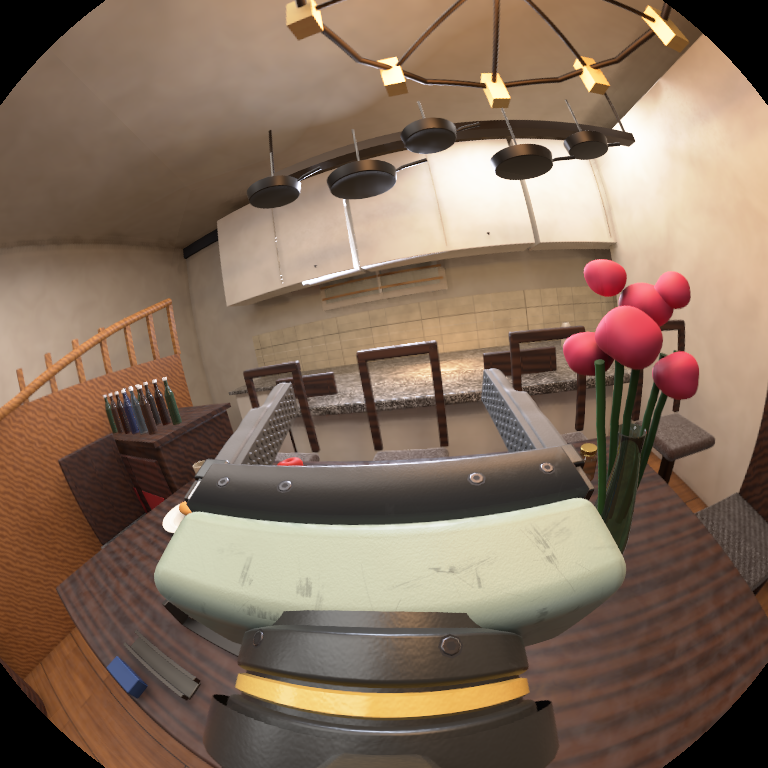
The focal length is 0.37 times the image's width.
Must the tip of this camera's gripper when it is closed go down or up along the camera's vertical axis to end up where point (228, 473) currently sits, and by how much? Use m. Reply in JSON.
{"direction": "down", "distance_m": 0.023}

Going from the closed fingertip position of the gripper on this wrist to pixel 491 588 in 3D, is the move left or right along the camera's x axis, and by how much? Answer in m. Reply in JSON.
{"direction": "right", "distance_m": 0.018}

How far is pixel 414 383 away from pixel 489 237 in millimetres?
1510

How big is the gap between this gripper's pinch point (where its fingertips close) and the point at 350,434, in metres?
1.55

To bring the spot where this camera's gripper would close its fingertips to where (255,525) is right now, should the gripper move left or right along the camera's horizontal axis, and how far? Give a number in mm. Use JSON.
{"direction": "left", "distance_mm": 33}

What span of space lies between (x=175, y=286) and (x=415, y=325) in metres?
3.51

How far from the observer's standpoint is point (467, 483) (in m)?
0.07

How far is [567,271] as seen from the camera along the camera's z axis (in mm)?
2455

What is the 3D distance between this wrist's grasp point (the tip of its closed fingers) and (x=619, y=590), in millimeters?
714

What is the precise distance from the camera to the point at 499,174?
44.18 inches

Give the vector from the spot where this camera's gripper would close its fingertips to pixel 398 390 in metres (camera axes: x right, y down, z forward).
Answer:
(0.080, 0.033, 1.461)

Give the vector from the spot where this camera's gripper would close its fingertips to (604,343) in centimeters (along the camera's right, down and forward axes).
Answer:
(29.3, -5.8, 13.7)

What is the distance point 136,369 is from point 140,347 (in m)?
1.53

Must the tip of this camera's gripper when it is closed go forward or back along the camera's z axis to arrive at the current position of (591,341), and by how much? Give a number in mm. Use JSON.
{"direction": "forward", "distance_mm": 192}

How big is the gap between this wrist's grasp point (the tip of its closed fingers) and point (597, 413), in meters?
0.38

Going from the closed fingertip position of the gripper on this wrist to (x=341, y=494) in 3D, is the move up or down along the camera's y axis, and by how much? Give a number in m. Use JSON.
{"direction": "down", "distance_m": 0.024}

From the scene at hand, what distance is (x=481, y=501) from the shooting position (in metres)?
0.06

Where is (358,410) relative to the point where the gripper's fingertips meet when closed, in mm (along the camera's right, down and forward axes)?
(-139, 139, 1366)

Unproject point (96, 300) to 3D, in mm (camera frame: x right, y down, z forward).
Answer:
(-3338, -969, 2008)

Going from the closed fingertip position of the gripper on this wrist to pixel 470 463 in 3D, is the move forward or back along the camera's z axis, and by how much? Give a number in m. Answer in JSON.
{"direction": "back", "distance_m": 0.091}
